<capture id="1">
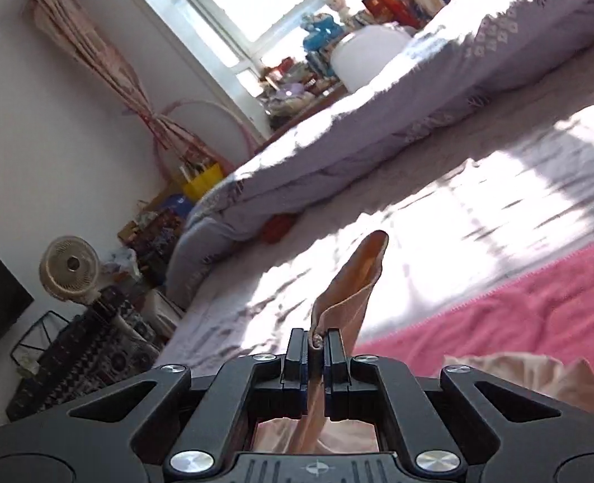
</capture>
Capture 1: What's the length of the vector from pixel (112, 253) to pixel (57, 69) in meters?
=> 1.42 m
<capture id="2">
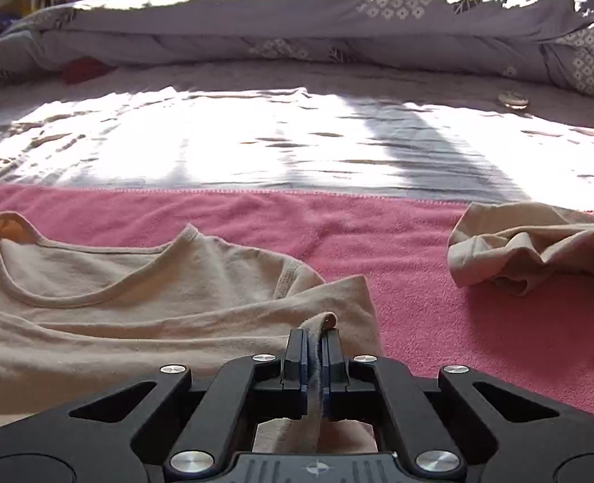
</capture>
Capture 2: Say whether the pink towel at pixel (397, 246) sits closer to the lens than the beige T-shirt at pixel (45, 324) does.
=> No
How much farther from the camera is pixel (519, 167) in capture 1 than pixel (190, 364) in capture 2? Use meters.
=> 0.38 m
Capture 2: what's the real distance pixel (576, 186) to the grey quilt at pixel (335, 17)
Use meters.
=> 0.58 m
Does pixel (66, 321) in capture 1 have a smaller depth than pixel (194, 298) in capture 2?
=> No
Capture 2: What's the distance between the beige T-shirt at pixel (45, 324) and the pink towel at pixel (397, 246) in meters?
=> 0.25 m
